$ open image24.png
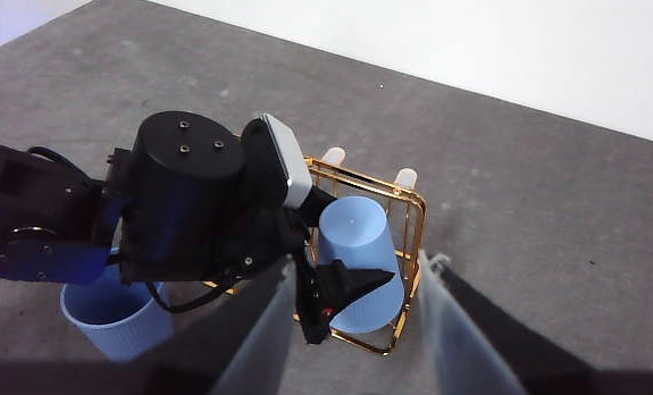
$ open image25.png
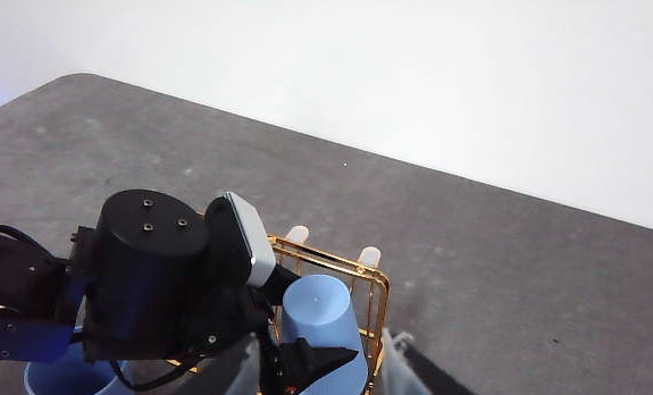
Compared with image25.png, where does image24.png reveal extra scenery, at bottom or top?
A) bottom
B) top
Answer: A) bottom
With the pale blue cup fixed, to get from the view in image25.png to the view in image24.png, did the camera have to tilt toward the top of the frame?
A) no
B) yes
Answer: A) no
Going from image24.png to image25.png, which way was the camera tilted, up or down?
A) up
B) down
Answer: A) up
